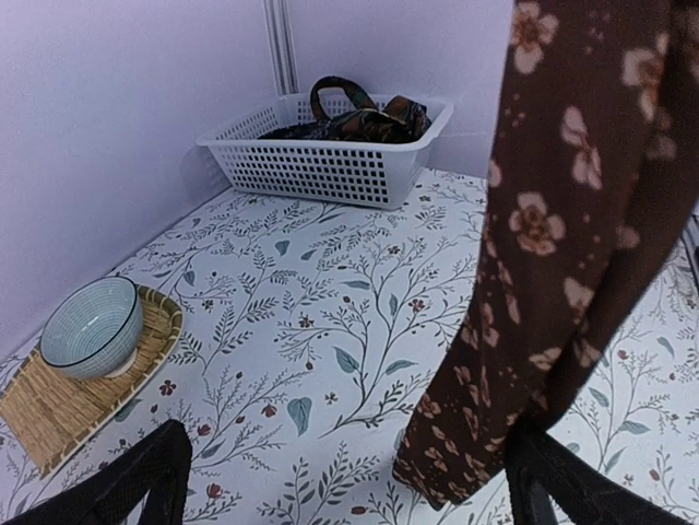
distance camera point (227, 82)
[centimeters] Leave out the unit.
57.0
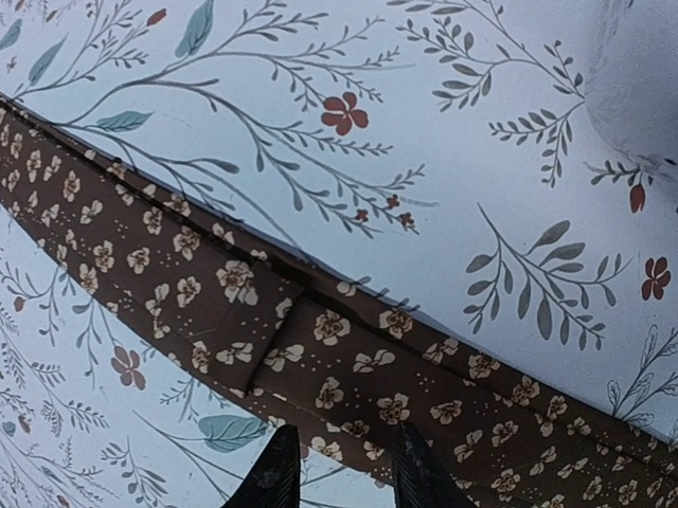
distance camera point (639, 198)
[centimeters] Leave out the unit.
9.8
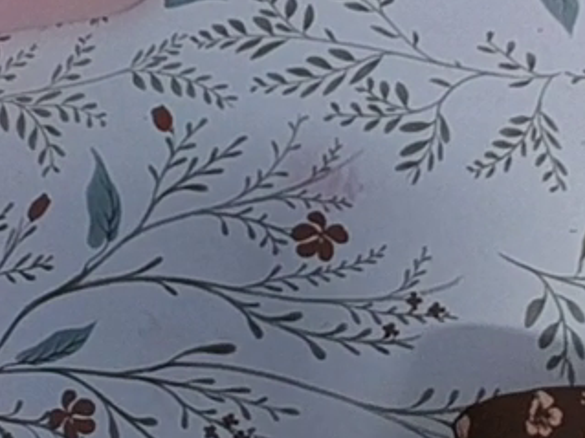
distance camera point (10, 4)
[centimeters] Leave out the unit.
19.2
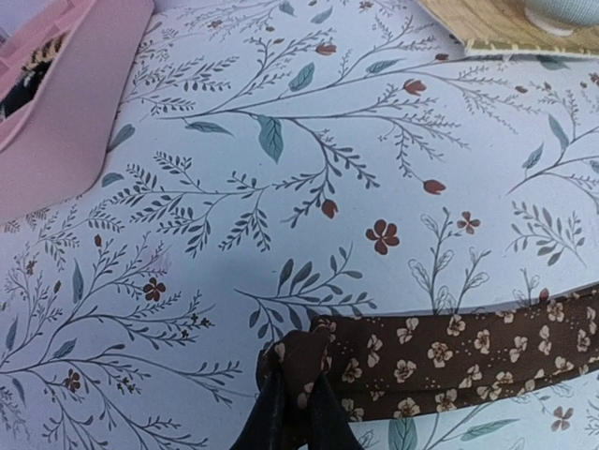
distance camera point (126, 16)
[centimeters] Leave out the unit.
24.7
